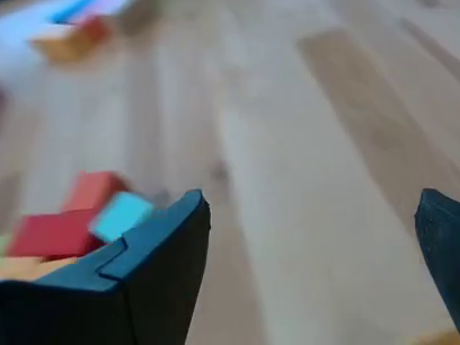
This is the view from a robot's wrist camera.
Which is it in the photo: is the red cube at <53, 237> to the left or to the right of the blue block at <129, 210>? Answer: left
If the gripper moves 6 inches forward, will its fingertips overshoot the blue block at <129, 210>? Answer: Yes
